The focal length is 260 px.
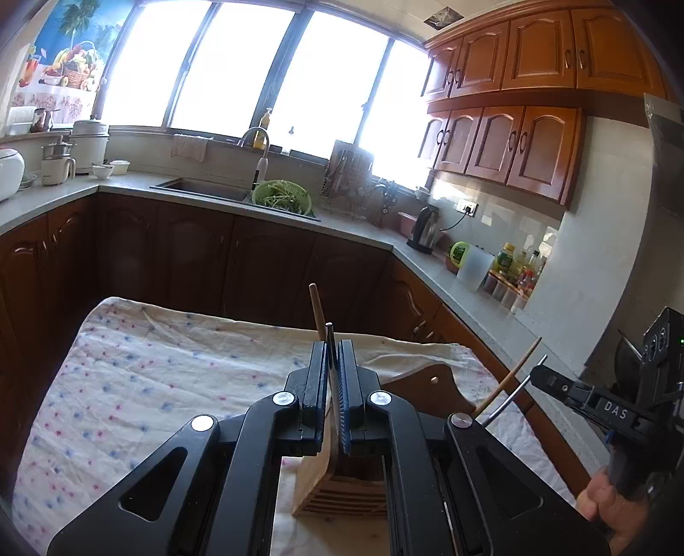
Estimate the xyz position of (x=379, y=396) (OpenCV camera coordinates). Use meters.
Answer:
(0.016, 0.037, 0.077)

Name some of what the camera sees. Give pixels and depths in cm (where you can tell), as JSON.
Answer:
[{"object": "wooden handle", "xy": [315, 308], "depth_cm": 13.9}, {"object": "dark wooden cutting board", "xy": [432, 385], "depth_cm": 18.3}, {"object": "thin metal utensil", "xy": [329, 332]}, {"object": "green colander", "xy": [282, 199], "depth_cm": 124.3}, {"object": "slatted wooden utensil holder", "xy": [342, 488], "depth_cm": 14.1}, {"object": "flowered cloth", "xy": [171, 377], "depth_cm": 28.1}]

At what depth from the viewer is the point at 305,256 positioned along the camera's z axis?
44.75 inches

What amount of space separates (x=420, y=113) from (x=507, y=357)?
5.665 feet

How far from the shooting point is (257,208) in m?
1.04

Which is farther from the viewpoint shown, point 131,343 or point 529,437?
point 529,437

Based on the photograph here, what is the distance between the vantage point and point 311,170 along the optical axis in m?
1.48

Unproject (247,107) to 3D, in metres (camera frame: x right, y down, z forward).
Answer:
(-0.529, -1.124, 1.395)

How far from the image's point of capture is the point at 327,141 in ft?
5.18

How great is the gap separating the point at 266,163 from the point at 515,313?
1377 millimetres

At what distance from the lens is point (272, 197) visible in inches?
48.61

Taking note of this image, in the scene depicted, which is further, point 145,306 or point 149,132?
point 149,132

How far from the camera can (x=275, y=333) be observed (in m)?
0.41

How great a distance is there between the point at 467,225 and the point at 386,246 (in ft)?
2.13

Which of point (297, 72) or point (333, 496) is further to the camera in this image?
point (297, 72)

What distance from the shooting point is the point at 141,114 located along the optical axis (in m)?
1.20

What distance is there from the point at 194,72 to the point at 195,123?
0.40 metres

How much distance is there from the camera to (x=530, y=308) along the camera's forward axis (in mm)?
751
